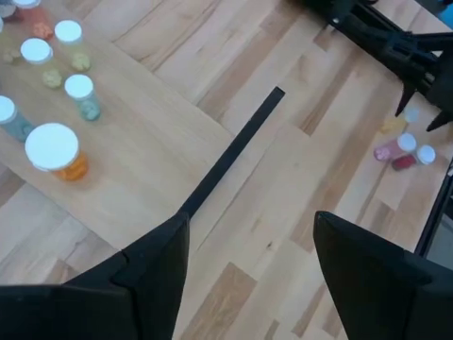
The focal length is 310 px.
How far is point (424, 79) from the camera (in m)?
0.53
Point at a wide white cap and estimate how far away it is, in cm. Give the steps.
Location: (52, 142)
Opposite edges: (25, 146), (78, 146)
Apparent size = 78 - 25 = 53 px
Real size ~ 4.7 cm
Distance from the camera = focal length * real size / apparent size = 310 * 4.7 / 53 = 27.5 cm
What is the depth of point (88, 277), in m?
0.06
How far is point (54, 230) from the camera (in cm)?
36.5
